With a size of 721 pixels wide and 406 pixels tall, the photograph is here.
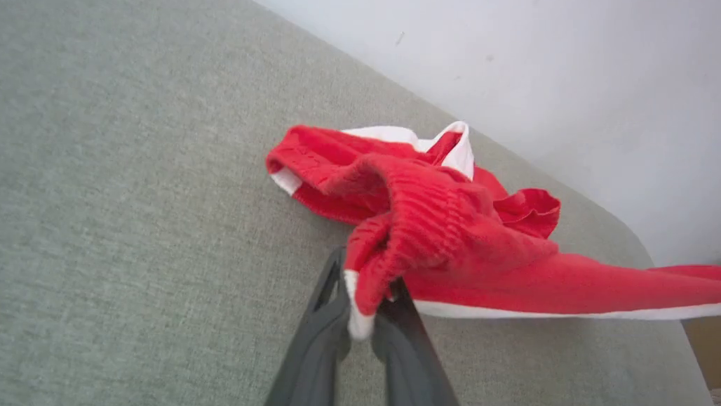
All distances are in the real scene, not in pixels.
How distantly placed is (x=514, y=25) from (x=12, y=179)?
20.63 inches

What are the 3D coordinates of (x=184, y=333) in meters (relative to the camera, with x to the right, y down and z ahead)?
(-0.079, 0.058, 0.156)

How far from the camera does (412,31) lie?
1.574 ft

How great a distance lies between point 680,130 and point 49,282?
2.619 feet

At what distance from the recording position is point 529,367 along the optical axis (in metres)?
0.244

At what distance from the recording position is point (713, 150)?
0.573 metres

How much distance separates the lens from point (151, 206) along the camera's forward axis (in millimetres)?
176

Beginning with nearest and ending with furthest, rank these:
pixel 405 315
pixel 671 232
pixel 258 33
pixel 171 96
pixel 405 315
pixel 171 96
pixel 258 33
pixel 671 232

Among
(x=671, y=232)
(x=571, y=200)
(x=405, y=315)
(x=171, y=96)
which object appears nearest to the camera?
(x=405, y=315)

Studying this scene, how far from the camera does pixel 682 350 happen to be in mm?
367

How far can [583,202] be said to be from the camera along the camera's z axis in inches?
17.84

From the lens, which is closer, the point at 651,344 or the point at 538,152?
the point at 651,344

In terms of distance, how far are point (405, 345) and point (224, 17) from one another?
0.322 meters

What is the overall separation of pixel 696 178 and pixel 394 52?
0.634 m

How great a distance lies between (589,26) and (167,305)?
0.560m

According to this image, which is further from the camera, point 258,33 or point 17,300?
point 258,33

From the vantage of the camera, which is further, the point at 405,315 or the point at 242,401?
the point at 242,401

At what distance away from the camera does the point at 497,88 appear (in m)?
0.535

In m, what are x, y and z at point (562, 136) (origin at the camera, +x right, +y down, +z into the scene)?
(0.352, -0.116, 0.591)

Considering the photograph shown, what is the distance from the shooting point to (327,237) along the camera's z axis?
8.47 inches

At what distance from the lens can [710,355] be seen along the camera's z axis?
0.812m

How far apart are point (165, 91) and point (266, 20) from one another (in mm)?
156

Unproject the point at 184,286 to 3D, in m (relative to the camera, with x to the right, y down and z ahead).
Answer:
(-0.083, 0.039, 0.165)
